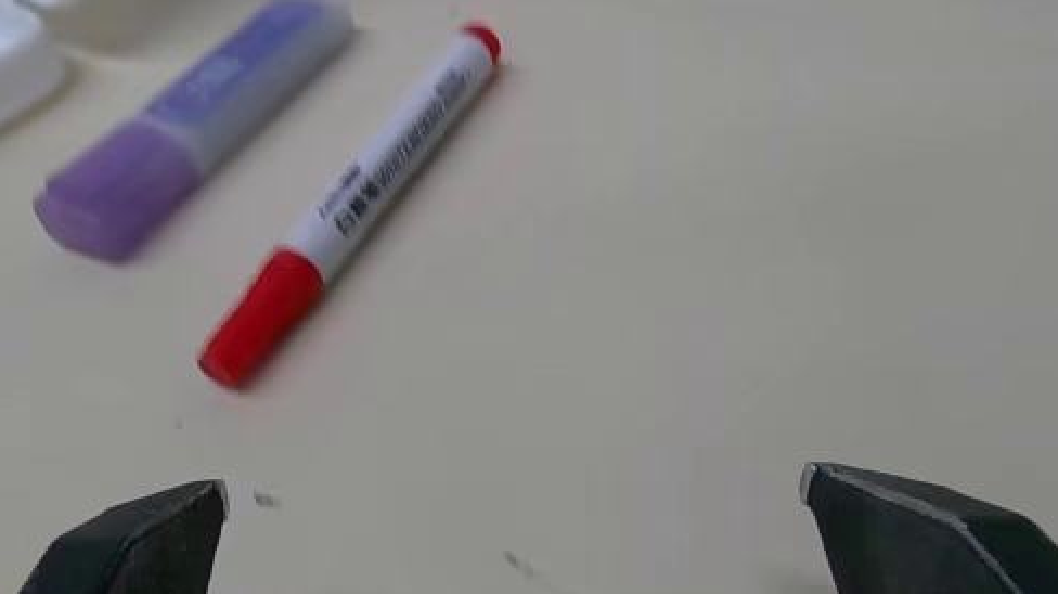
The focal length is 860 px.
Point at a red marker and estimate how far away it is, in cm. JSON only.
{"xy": [304, 265], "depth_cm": 18.9}
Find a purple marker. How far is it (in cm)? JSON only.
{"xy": [102, 207], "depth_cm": 20.6}
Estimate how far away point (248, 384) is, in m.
0.182
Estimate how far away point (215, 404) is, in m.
0.180
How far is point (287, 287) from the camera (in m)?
0.187
